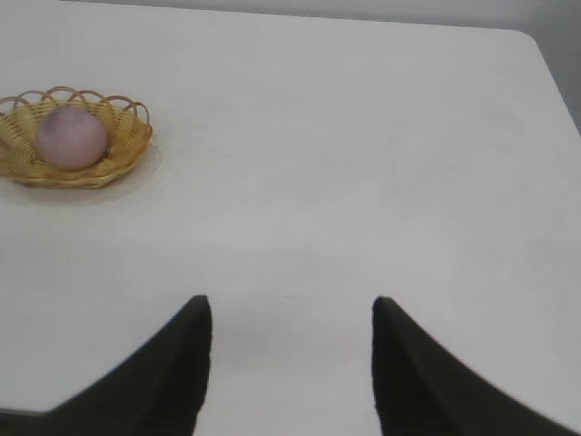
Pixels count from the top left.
How far from the camera would you say the spot at column 276, row 199 is? I need it in inches. Leave out the unit.
17.8
How far from the camera would you say the spot at column 174, row 242 is? I need it in inches. Leave out the unit.
16.4
How far from the camera would you say the spot at column 70, row 325 is? I need it in inches. Leave out the unit.
14.3
How far from the camera would you say the spot at column 305, row 397 is? I need it in inches. Leave out the unit.
13.1
